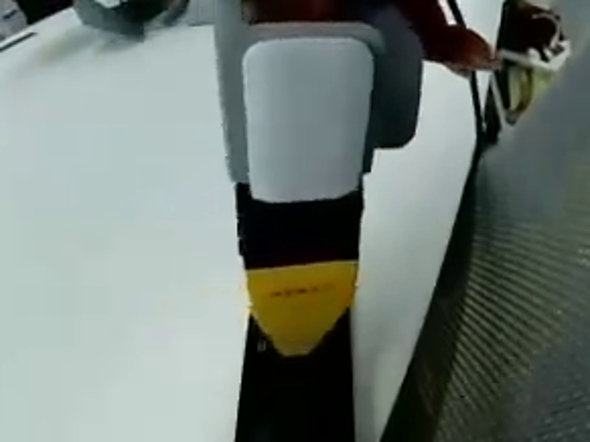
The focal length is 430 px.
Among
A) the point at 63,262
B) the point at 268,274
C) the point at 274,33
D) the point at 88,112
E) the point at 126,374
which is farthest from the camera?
the point at 88,112

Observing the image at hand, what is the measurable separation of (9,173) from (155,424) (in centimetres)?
26.9

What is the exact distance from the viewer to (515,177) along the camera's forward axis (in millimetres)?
198

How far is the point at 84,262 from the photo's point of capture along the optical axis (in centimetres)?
20.8

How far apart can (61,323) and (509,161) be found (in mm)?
242

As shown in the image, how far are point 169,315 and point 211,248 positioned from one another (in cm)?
4.3

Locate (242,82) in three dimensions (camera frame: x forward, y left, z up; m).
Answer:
(0.065, 0.008, 0.022)

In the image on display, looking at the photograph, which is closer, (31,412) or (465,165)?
(31,412)

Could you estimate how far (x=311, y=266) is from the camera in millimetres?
96

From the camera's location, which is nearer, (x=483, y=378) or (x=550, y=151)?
(x=483, y=378)

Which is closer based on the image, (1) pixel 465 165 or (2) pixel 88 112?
(1) pixel 465 165

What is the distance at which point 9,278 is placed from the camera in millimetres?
205

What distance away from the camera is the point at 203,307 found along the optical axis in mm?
180

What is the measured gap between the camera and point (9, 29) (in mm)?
2189

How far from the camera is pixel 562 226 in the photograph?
0.149 m

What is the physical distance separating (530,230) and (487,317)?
44mm

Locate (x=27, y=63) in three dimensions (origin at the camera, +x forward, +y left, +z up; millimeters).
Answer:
(564, 425, 272)

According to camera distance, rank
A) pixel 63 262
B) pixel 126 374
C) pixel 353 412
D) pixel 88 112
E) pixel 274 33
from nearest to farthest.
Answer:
1. pixel 274 33
2. pixel 353 412
3. pixel 126 374
4. pixel 63 262
5. pixel 88 112

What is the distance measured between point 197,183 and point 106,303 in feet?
0.306

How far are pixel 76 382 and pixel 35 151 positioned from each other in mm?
245

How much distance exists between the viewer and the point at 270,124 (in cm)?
6.8

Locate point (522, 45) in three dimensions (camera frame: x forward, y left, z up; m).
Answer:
(1.034, -0.636, 0.526)

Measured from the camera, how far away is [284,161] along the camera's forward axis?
7.2 cm
